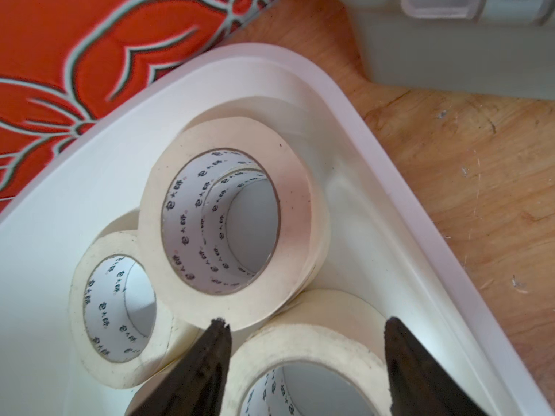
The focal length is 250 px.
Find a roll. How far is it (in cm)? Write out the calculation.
Location: (128, 335)
Edges: (82, 256), (156, 372)
Span in pixels = sqrt((156 - 82)^2 + (372 - 256)^2) = 138 px
Physical span ≈ 11.9 cm
Distance from the camera = focal length * physical span / span in pixels = 250 * 11.9 / 138 = 21.6 cm
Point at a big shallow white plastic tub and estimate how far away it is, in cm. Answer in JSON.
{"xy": [391, 262], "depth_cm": 18.4}
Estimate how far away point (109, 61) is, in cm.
24.9
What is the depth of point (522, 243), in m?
0.17
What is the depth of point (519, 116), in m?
0.17
